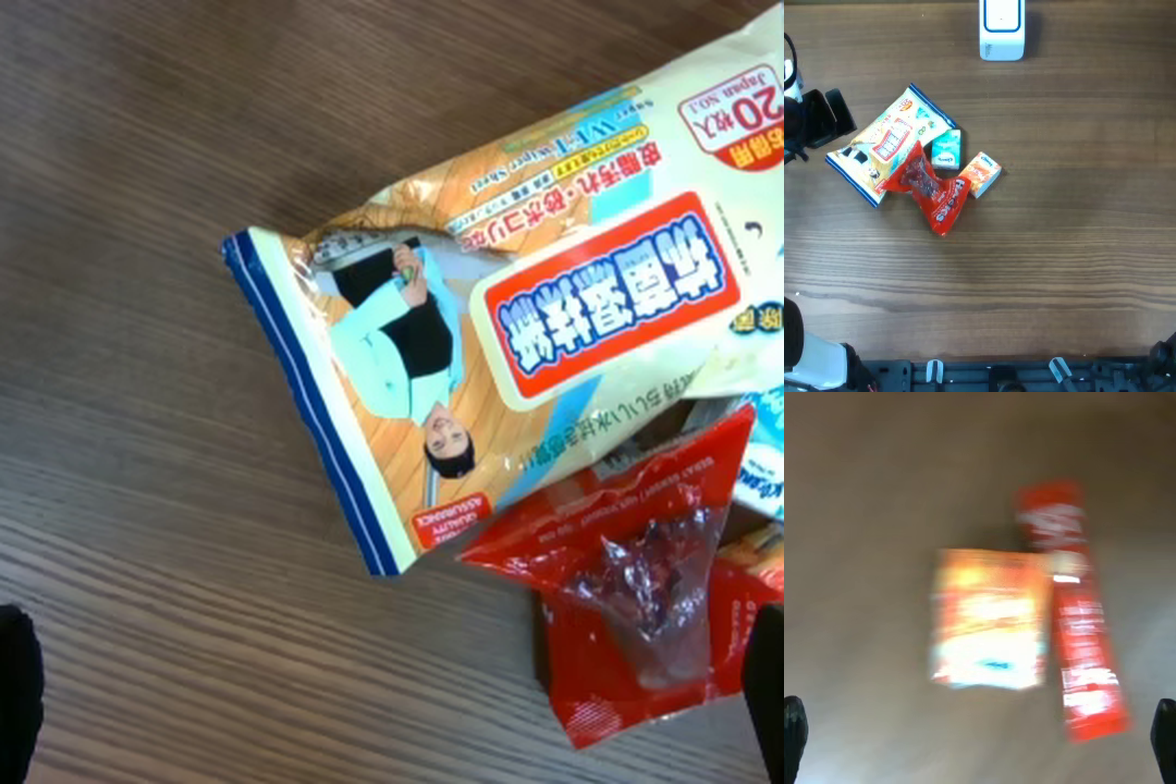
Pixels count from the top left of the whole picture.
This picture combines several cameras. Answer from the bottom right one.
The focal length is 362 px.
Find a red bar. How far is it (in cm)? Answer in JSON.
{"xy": [1073, 624], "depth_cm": 21.5}
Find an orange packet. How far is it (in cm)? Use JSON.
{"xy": [988, 616], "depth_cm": 19.1}
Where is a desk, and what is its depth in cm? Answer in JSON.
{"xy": [794, 516], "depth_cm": 22.1}
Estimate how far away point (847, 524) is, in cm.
22.2
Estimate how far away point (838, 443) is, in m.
0.226
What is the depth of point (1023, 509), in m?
0.227
